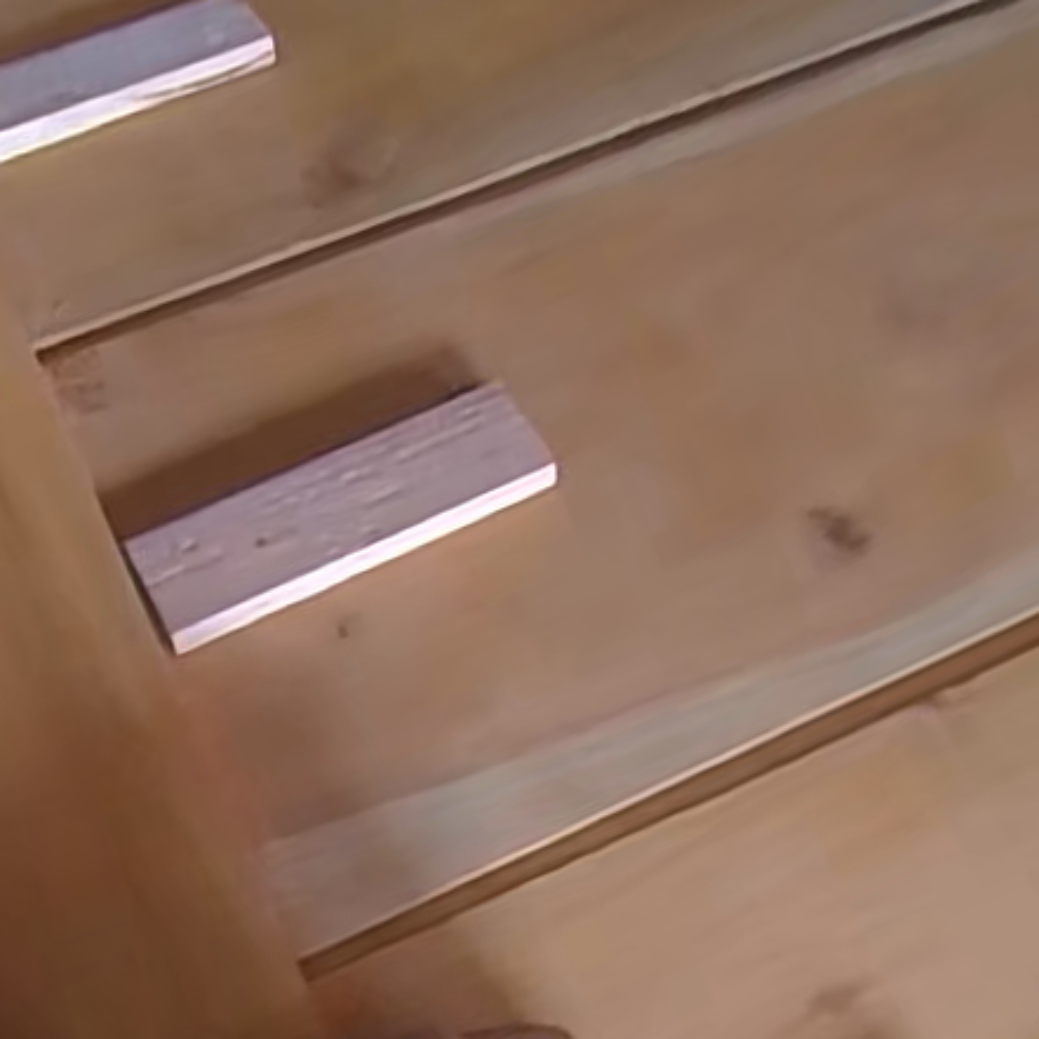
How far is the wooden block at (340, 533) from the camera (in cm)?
50.8
